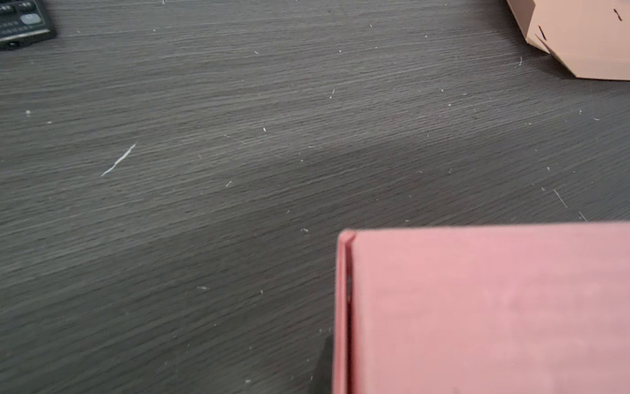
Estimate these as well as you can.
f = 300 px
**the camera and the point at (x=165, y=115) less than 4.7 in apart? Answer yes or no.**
No

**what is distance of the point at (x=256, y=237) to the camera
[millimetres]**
About 182 mm.

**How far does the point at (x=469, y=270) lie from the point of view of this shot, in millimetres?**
Maybe 56 mm.

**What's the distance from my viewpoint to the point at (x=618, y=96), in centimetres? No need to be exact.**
Somewhere near 28 cm.

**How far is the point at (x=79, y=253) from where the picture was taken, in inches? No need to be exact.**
Somewhere near 7 in.

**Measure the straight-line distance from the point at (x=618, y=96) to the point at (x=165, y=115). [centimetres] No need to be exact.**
The distance is about 42 cm.

